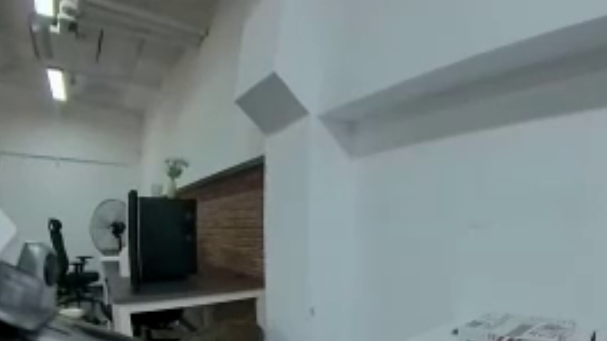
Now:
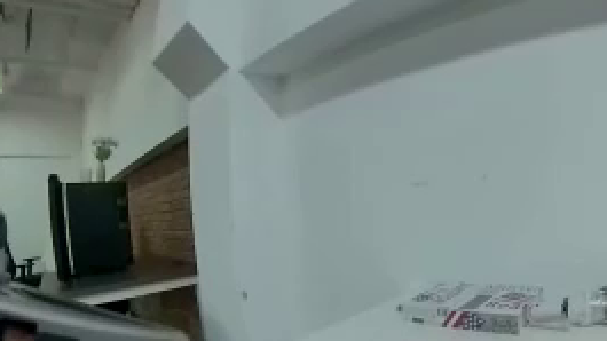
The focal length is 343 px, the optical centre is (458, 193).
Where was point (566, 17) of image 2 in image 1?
[605, 95]
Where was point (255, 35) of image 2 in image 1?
[333, 87]
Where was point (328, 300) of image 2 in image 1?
[385, 321]
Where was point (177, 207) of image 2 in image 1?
[241, 224]
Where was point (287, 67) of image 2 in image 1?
[359, 115]
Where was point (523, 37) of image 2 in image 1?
[568, 110]
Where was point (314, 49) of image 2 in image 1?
[386, 103]
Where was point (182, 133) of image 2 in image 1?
[254, 162]
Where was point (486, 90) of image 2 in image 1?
[536, 153]
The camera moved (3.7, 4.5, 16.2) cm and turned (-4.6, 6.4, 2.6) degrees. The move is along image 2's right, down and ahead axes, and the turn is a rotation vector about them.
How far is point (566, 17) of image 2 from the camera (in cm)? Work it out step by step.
Same point in image 1: (605, 95)
Lens distortion: too large to triangulate
Depth: about 66.3 cm
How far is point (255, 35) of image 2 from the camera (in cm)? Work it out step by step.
Same point in image 1: (333, 87)
Lens distortion: too large to triangulate
Depth: about 96.3 cm
